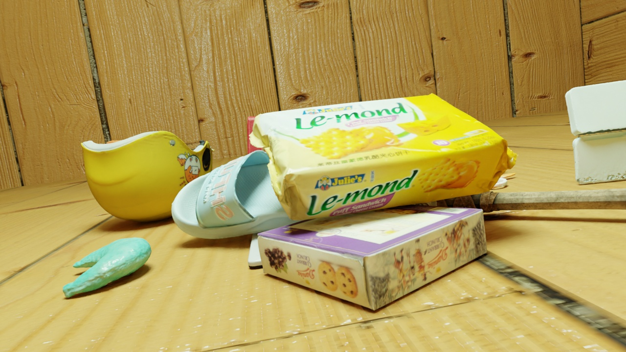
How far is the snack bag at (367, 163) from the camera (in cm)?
46.2
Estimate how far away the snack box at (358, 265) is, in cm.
39.9
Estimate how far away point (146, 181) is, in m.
0.727
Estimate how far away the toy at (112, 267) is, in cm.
47.5
